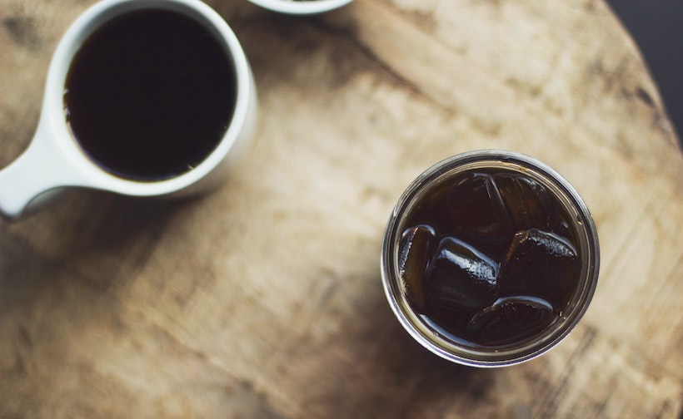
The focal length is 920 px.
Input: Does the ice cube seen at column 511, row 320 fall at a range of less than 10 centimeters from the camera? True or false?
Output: False.
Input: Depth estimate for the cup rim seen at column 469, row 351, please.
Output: I'd say 31.7 centimeters.
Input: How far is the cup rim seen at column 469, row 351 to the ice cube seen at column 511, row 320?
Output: Roughly 1.8 centimeters.
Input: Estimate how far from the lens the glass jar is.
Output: About 32.1 centimeters from the camera.
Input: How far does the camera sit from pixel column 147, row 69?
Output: Somewhere near 34.0 centimeters.
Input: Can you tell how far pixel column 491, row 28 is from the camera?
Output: Close to 35.0 centimeters.
